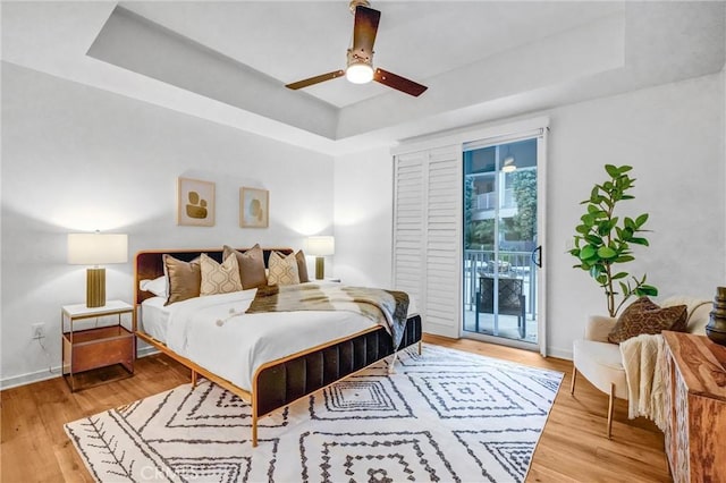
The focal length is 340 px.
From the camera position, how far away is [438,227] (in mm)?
4590

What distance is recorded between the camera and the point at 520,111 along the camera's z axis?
3795mm

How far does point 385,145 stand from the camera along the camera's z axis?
5180mm

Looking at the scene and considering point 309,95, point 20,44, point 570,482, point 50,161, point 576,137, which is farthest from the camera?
point 309,95

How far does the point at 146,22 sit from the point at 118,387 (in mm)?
3095

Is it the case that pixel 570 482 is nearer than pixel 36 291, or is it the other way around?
pixel 570 482

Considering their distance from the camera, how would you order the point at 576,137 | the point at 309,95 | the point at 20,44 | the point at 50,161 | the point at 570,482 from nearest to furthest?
the point at 570,482
the point at 20,44
the point at 50,161
the point at 576,137
the point at 309,95

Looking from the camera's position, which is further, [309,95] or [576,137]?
[309,95]

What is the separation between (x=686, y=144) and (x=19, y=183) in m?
5.76

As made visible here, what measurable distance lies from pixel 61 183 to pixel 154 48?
147 centimetres

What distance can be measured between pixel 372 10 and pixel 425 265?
3161mm

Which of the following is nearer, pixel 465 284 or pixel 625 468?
pixel 625 468

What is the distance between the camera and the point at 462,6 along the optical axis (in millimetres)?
2689

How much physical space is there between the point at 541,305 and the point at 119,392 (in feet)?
13.4

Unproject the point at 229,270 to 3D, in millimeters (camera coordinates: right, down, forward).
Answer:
(-1410, 306, 3631)

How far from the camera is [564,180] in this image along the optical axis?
12.0 feet

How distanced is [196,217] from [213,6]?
7.34 feet

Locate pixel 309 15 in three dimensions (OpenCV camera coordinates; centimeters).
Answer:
(-44, -184, 279)

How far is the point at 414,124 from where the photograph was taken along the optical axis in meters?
4.20

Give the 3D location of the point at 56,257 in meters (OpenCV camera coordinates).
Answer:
(-2.75, 0.15, 3.08)

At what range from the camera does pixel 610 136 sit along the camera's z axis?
11.1 ft

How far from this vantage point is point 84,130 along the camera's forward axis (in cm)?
322

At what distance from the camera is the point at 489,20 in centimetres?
288
